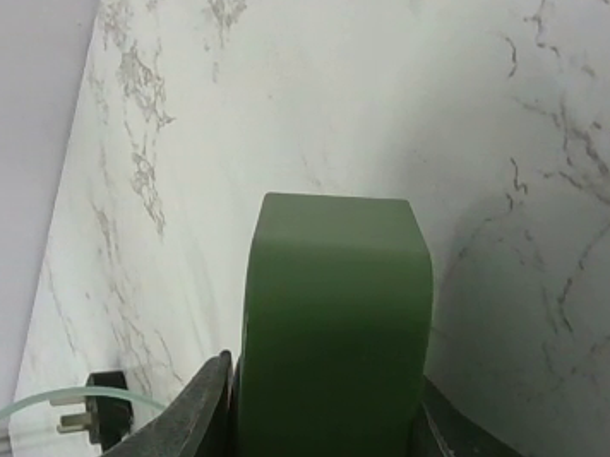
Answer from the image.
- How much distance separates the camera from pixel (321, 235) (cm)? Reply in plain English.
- Maybe 10.7 cm.
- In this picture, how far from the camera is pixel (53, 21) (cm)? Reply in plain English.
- Its depth is about 35.7 cm.
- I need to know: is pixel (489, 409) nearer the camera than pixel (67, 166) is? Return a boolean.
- true
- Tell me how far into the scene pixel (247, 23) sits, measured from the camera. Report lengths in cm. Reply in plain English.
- Close to 21.3 cm.
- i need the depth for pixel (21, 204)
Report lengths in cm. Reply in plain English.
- Somewhere near 48.5 cm.
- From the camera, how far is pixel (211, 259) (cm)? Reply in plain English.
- I'd estimate 25.1 cm.
